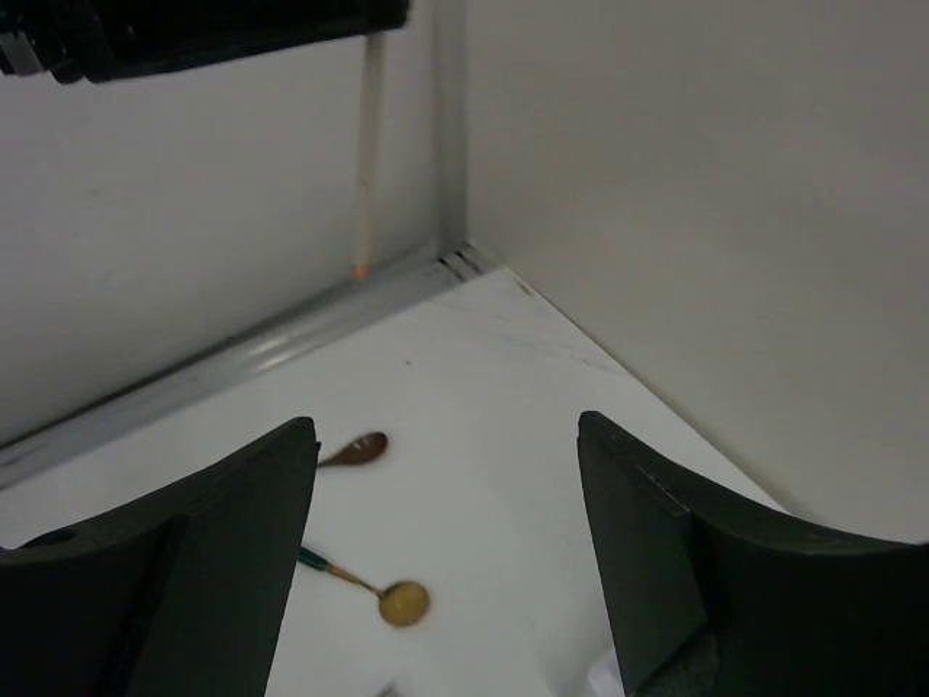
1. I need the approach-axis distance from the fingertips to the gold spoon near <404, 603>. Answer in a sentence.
Moving straight along its axis, the tool tip reaches the level of the gold spoon near <404, 603> after 2.8 in.
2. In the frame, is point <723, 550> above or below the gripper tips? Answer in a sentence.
In the frame, point <723, 550> is below the gripper tips.
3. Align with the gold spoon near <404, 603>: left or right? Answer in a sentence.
Compared with the jaws, the gold spoon near <404, 603> is off to the left.
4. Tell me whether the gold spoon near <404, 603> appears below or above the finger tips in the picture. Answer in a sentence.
In the picture, the gold spoon near <404, 603> is below the finger tips.
